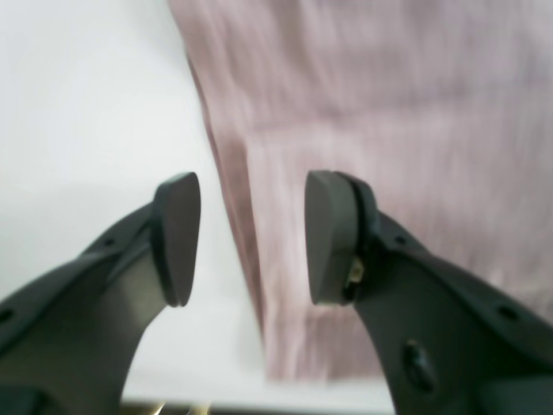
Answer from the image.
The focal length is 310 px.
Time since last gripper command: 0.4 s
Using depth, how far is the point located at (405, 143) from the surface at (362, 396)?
16.1 cm
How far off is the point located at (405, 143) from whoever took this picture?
17.4 cm
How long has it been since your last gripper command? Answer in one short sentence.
It has been 0.4 s since my last gripper command.
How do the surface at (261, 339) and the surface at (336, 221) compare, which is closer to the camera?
the surface at (336, 221)
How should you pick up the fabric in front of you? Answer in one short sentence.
Pinch an edge of the fabric between your fingers and lift it gently.
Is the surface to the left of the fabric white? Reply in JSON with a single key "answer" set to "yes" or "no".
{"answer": "yes"}
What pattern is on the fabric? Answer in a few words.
Faint, blurry pale streaks
